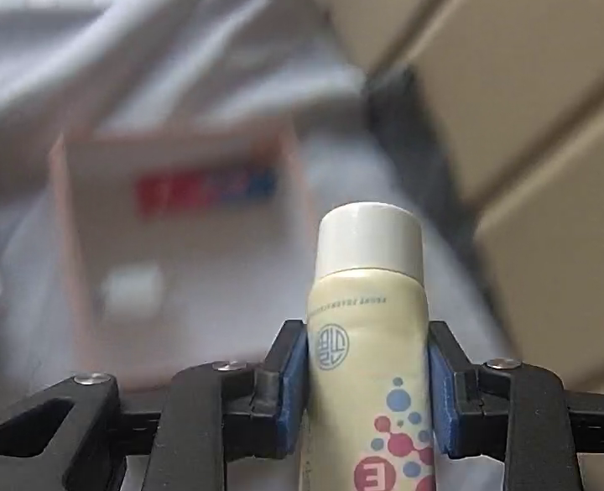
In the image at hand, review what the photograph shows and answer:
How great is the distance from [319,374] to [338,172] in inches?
18.97

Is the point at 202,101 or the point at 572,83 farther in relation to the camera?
the point at 202,101

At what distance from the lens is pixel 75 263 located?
40.6cm

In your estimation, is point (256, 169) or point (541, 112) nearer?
point (541, 112)

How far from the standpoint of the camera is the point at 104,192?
0.508 metres

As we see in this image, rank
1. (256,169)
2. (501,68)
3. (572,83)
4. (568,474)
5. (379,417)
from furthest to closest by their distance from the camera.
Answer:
(256,169)
(501,68)
(572,83)
(379,417)
(568,474)

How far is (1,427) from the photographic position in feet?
0.263

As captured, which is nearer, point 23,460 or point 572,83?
point 23,460

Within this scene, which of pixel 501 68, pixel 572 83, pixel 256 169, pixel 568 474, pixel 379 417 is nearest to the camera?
pixel 568 474

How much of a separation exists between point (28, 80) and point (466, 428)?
50.5cm

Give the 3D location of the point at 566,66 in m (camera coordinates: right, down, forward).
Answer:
(0.206, -0.138, 0.445)

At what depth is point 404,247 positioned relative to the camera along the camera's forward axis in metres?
0.142

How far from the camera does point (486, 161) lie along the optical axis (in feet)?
1.737

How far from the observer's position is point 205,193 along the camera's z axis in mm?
532

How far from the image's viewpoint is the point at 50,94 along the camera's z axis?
1.624ft

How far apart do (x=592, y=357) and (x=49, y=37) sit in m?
0.562

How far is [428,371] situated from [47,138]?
452 mm

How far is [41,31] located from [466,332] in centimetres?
48.5

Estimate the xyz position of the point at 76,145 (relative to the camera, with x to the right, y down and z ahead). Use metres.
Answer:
(-0.174, -0.073, 0.455)

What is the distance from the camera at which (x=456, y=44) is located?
541 millimetres

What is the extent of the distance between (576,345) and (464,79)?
255mm

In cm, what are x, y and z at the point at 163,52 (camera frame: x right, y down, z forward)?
(-13.9, -18.6, 58.3)

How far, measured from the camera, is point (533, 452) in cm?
7.6
